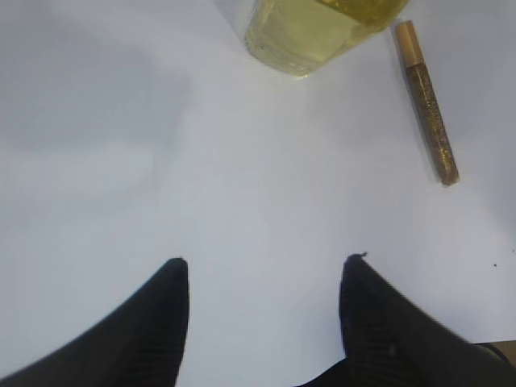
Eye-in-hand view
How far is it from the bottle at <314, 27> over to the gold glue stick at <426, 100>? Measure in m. 0.152 m
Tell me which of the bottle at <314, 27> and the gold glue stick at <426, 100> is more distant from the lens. That's the gold glue stick.
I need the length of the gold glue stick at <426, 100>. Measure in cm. Around 13.1 cm long.
